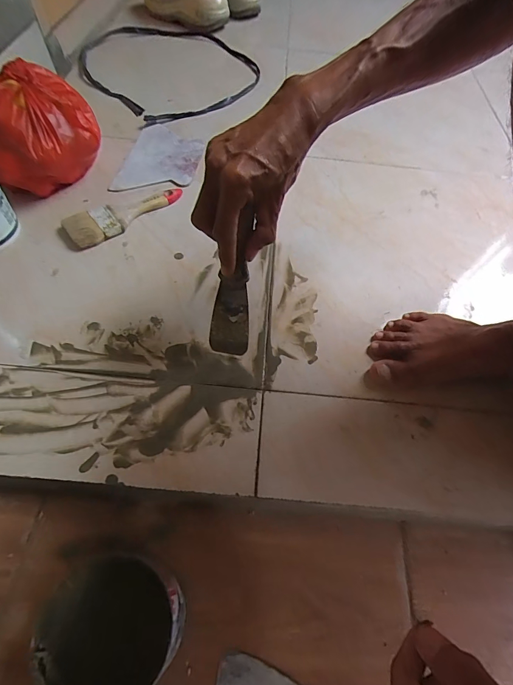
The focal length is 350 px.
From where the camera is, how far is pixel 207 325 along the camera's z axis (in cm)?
46.3

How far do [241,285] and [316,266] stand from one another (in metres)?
0.183

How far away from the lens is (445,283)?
0.527m

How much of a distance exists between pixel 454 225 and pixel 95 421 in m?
0.632

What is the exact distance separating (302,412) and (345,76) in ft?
1.091

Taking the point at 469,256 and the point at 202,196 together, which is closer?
the point at 202,196

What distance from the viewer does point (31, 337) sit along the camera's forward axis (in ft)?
1.430

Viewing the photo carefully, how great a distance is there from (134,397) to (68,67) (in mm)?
834

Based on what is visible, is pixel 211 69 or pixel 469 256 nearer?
pixel 469 256

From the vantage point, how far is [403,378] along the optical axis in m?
0.427

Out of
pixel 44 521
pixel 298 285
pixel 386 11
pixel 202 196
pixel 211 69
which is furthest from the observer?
pixel 386 11

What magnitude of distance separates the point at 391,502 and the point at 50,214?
62.1cm

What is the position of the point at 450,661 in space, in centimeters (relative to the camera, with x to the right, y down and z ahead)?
(11.7, 19.1, 21.1)

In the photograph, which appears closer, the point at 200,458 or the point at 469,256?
the point at 200,458

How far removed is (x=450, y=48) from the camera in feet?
1.064

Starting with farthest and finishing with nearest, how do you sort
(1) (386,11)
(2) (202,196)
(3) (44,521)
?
(1) (386,11)
(3) (44,521)
(2) (202,196)

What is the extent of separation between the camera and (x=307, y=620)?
344mm

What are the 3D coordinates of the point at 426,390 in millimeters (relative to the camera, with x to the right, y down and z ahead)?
(208, 58, 428)

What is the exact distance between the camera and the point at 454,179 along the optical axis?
0.674 meters

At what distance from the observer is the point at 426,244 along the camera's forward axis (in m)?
0.575

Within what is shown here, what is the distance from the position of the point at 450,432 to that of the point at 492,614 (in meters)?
0.180

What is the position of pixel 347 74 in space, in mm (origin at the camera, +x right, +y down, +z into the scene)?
(81, -236, 309)

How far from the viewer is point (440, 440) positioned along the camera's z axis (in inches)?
15.95
